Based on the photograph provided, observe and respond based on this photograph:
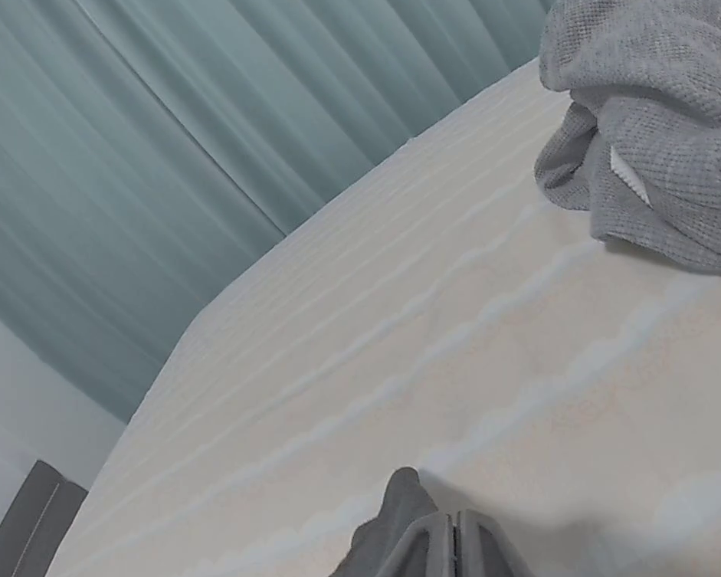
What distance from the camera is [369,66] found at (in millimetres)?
1150

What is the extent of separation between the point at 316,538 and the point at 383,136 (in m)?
1.239

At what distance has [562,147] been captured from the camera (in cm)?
25.6

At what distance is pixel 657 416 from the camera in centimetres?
11.0

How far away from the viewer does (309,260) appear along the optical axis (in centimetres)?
66.7

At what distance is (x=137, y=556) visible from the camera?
33.5cm

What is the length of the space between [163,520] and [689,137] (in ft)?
1.626

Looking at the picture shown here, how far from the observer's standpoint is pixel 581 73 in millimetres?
179

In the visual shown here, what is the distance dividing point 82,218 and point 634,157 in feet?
6.289

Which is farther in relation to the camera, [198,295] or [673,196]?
[198,295]

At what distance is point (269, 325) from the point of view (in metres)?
0.558

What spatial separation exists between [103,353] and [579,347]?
2.343 metres

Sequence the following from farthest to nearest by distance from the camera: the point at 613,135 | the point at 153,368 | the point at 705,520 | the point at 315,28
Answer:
the point at 153,368 > the point at 315,28 > the point at 613,135 > the point at 705,520

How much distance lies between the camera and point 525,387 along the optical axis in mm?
168

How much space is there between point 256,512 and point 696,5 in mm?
420

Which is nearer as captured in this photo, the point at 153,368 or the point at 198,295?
the point at 198,295

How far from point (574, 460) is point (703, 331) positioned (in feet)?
0.240

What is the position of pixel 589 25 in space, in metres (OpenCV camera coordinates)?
(0.129, -0.162, 0.188)

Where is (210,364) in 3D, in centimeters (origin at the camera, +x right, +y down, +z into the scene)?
(-25.3, 12.2, 65.2)

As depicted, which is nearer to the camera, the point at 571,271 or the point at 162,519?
the point at 571,271

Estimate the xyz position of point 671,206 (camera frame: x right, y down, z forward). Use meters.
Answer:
(0.127, -0.037, 0.131)

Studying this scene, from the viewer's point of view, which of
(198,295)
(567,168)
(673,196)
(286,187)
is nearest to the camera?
(673,196)

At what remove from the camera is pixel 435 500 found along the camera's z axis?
157 mm
